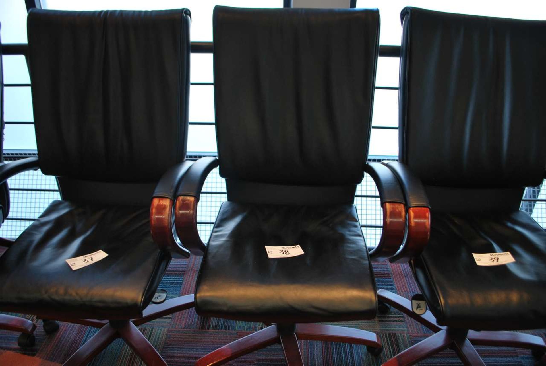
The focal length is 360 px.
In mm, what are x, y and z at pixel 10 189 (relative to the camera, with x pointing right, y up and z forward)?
(-1196, -29, 1623)

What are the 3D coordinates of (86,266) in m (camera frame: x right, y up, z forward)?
(-0.52, -0.23, 1.00)

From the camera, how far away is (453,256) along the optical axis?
1.04m

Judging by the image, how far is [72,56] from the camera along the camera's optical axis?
122 cm

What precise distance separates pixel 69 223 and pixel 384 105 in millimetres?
2202

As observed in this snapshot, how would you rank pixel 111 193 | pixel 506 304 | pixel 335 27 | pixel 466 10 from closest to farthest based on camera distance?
pixel 506 304
pixel 335 27
pixel 111 193
pixel 466 10

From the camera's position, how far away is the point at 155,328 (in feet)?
4.64

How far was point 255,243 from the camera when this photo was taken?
3.58ft

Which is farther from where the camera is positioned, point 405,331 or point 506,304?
point 405,331

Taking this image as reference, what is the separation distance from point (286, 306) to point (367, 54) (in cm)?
81

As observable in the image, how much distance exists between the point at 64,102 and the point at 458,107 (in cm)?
136

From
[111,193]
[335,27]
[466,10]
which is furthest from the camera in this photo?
[466,10]

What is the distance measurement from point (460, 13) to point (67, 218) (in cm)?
149

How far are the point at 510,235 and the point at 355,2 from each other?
198 cm

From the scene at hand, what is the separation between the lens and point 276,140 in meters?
1.25

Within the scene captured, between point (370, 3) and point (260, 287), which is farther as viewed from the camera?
point (370, 3)

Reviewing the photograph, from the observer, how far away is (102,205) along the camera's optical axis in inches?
52.1

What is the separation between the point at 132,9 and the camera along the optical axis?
1225mm

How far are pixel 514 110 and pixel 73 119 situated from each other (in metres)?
1.53

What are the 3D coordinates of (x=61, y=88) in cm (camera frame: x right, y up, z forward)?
(-73, 33, 123)

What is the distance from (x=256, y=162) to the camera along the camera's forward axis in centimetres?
126

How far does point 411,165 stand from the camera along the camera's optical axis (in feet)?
4.01

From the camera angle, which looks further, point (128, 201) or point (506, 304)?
point (128, 201)
